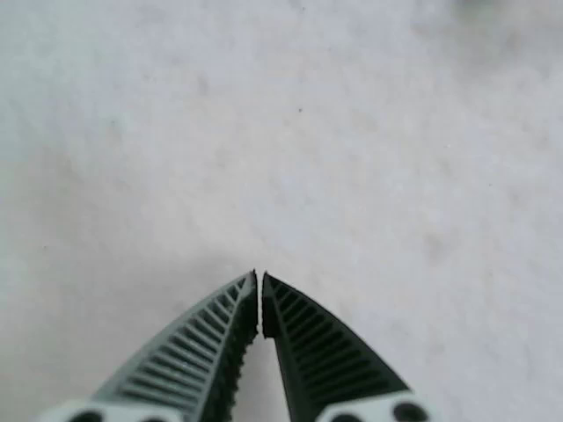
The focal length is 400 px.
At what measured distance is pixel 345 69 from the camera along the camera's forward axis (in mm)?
149

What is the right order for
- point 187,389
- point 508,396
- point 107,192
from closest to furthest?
point 187,389 < point 508,396 < point 107,192

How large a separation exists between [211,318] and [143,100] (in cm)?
10.1

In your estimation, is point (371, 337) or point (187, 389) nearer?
point (187, 389)

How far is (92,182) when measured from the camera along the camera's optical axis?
160 millimetres

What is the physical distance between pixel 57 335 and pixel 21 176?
68mm

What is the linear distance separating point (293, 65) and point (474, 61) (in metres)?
0.065

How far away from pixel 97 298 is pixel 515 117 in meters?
0.164

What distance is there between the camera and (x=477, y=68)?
0.139 metres

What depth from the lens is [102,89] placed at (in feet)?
0.550

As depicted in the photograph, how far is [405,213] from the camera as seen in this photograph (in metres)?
0.134

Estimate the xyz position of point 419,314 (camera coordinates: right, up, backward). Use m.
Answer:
(0.044, -0.033, -0.127)

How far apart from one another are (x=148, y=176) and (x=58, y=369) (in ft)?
0.264

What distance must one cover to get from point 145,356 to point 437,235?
3.72 inches

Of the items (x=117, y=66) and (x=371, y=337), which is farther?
(x=117, y=66)

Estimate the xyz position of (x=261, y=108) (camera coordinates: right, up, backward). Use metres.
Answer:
(-0.008, 0.040, -0.154)

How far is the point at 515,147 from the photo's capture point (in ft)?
0.432

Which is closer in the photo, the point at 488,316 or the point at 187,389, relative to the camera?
the point at 187,389

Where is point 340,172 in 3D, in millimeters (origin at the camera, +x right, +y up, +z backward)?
(21, 14, -141)

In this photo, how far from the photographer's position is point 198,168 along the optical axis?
0.506 ft

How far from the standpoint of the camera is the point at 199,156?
155 mm

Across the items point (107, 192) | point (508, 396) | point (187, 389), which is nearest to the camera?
point (187, 389)

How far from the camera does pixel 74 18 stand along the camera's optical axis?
17.9 centimetres
